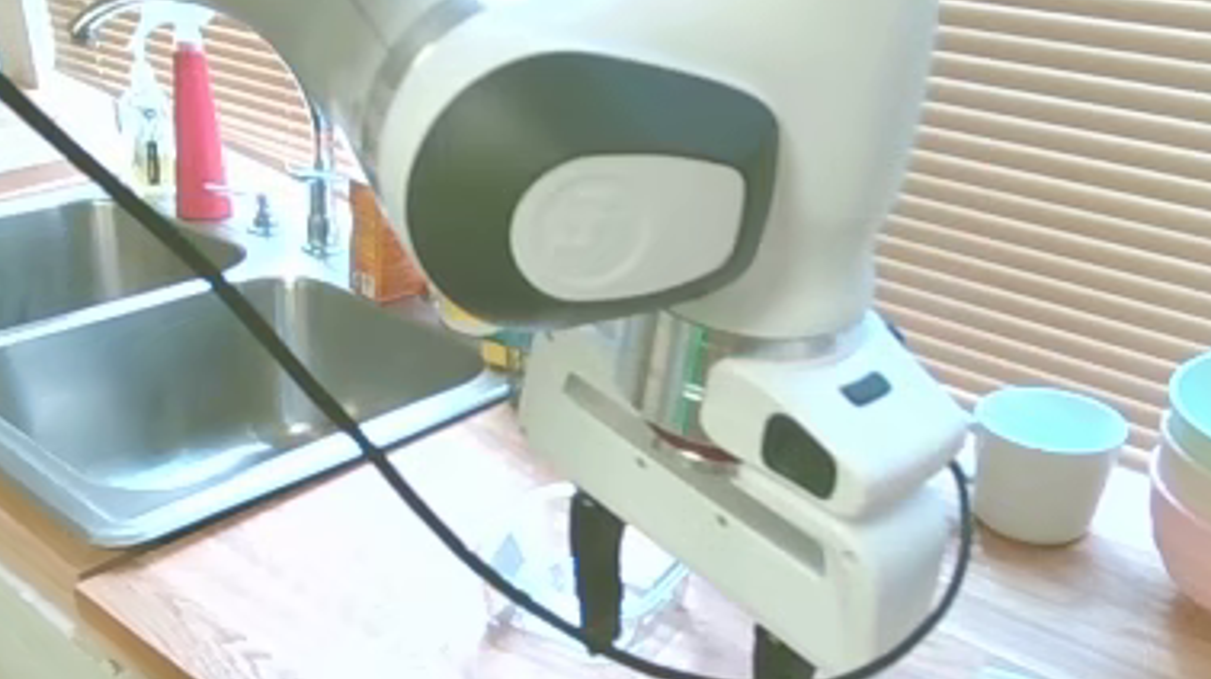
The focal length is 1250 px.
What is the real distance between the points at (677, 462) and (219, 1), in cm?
22.9
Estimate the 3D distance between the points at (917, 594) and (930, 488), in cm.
3.8
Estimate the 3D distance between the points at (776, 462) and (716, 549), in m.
0.072
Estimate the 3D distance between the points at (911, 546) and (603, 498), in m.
0.145
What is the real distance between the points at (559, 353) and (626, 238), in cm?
16.8
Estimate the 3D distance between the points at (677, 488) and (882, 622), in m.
0.098
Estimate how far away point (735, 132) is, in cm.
34.9
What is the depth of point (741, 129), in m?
0.350
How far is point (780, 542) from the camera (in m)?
0.460
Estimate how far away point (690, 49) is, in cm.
34.7
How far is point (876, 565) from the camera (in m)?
0.422
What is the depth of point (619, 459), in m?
0.513
